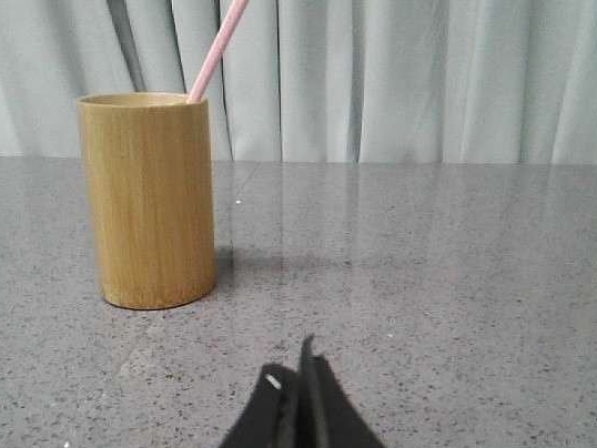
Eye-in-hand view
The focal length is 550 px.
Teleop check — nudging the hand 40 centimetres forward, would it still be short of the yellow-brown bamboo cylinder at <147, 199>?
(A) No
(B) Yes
(A)
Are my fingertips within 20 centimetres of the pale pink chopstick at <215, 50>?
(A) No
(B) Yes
(A)
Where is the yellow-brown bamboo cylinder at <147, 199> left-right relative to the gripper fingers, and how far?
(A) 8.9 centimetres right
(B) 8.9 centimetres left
(B)
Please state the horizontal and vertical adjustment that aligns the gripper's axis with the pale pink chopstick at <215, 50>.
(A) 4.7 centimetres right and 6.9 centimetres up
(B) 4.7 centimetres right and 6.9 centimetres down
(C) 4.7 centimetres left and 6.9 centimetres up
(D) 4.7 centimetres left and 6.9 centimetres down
(C)
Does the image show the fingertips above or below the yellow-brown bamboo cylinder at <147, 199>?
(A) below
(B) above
(A)
